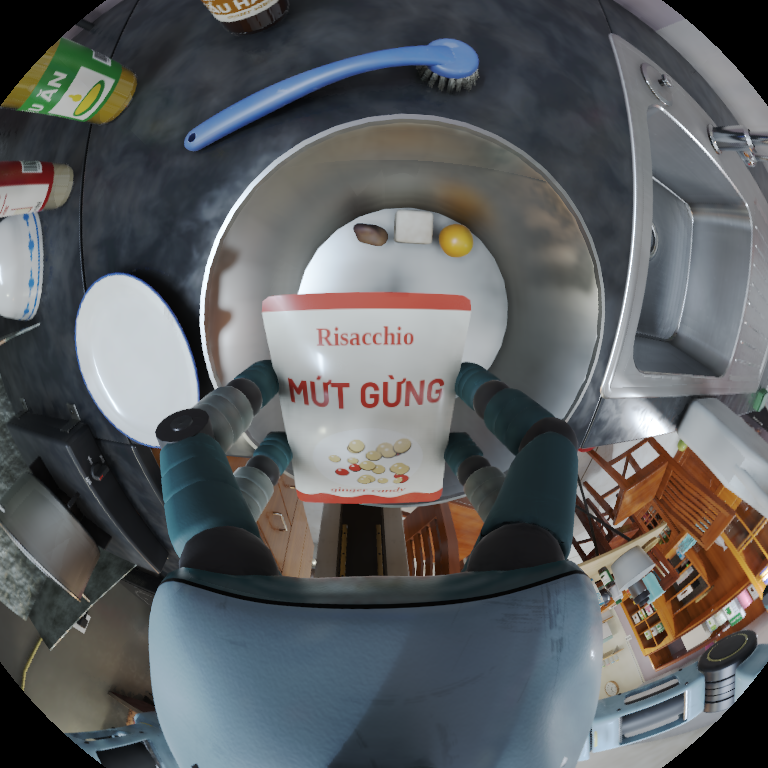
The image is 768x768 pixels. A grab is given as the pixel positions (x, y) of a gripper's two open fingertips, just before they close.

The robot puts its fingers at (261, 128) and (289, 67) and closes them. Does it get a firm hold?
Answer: No

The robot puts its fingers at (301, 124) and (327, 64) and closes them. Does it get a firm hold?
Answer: Yes

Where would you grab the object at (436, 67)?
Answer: [[345, 57], [353, 107]]

